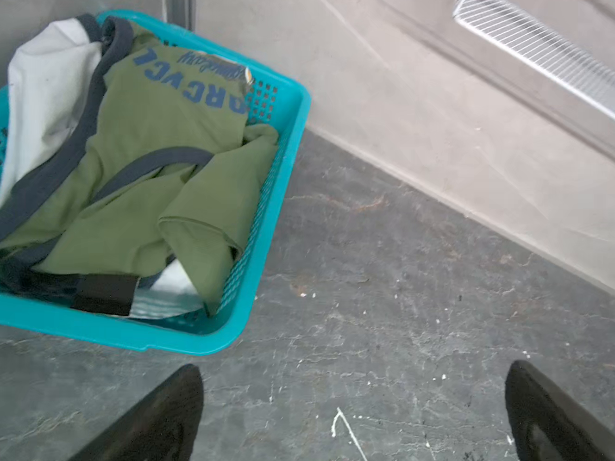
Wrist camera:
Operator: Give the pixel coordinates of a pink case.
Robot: Not found.
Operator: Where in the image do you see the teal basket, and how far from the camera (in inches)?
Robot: (55, 321), 9.5 inches
